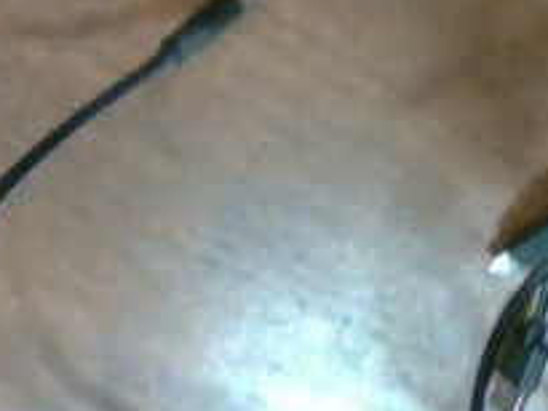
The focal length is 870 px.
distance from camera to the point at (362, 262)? 25.5 centimetres
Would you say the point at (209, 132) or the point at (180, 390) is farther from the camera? The point at (180, 390)
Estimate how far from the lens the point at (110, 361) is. 26.6 centimetres
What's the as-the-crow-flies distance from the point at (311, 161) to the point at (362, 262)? 3.7 centimetres
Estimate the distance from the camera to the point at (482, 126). 23.5 centimetres
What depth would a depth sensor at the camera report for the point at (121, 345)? 26.3 centimetres
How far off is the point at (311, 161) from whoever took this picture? 23.7 centimetres
